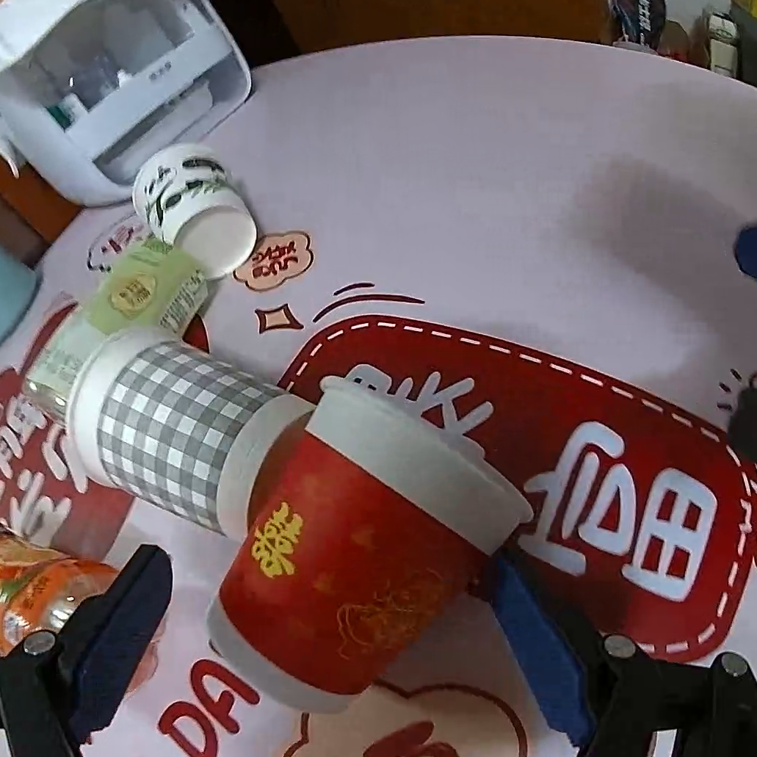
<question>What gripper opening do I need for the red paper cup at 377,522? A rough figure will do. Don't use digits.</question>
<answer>Two inches.</answer>
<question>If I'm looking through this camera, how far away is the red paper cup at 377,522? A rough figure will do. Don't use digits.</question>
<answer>Four inches.</answer>
